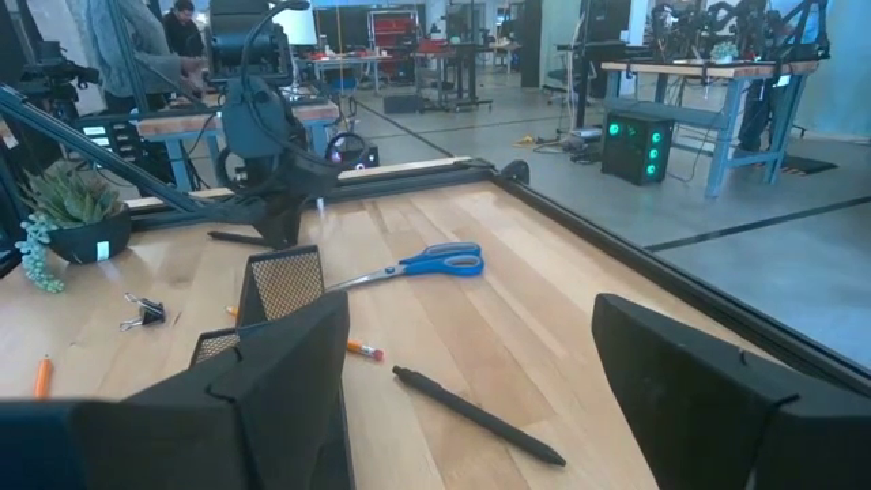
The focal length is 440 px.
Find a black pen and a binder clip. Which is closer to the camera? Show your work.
Black pen: at (410, 376), depth ~ 35.1 cm
Binder clip: at (153, 313), depth ~ 44.8 cm
Compare the depths: 35.1 < 44.8
Closer: black pen
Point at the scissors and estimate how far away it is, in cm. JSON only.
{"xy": [452, 259], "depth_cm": 52.0}
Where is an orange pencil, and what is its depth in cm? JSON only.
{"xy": [44, 374], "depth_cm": 37.3}
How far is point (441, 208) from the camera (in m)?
0.713
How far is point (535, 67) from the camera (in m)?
4.591
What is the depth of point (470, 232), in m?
0.627
